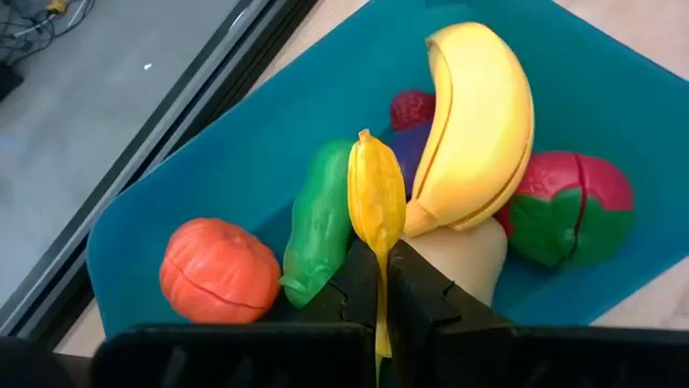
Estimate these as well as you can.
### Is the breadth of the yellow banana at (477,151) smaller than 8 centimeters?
Yes.

